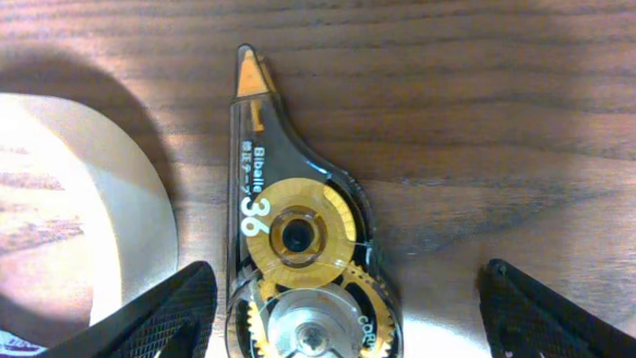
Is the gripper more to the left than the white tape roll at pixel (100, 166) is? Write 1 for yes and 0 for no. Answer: 0
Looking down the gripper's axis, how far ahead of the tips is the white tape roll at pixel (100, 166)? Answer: approx. 0.6 centimetres
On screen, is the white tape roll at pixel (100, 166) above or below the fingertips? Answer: above
